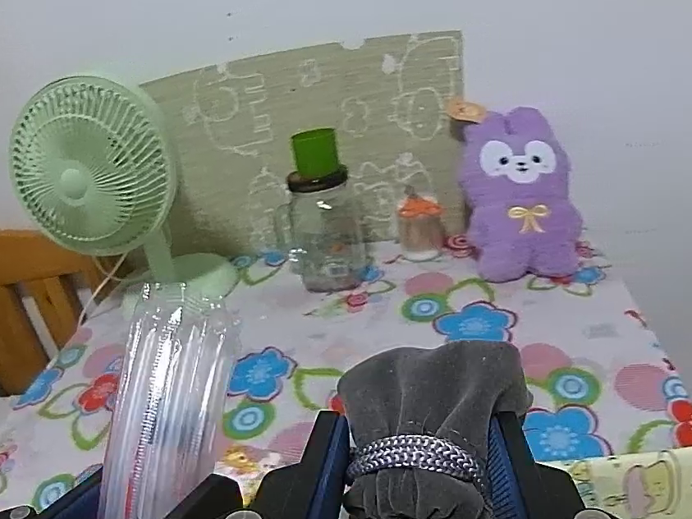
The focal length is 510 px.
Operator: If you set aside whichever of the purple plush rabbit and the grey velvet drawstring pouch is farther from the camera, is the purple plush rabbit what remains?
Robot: no
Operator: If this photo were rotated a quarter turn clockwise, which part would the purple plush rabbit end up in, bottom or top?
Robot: bottom
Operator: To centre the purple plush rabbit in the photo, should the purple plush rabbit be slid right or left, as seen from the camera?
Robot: left
